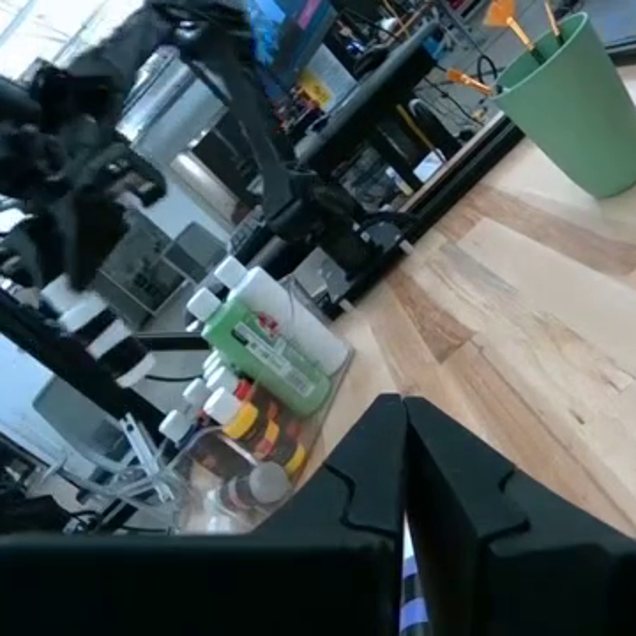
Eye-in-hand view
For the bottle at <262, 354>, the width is 4.8 cm.
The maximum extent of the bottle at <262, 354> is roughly 17.3 cm.
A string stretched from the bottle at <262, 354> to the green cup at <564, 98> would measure 35.6 cm.
